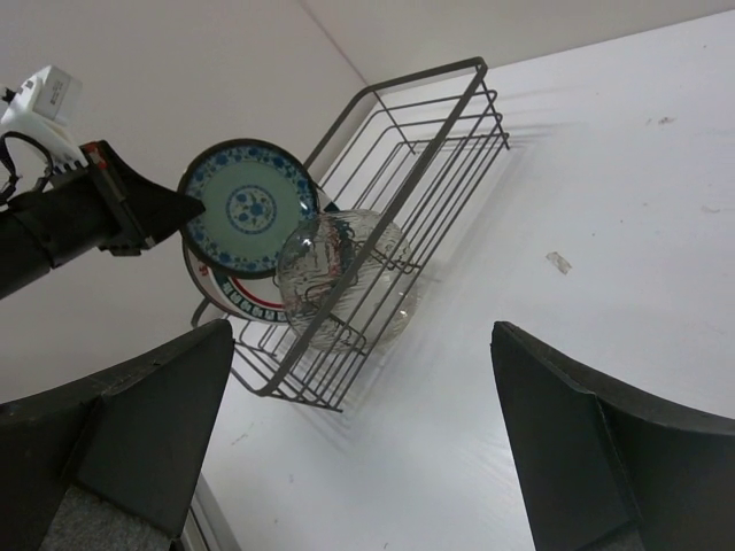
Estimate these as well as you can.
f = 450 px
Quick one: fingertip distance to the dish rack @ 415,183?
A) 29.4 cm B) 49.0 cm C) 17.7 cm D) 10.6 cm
A

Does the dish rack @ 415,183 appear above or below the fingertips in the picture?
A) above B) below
A

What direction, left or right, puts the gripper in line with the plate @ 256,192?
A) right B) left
B

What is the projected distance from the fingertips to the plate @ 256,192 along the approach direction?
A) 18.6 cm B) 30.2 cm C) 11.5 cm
B

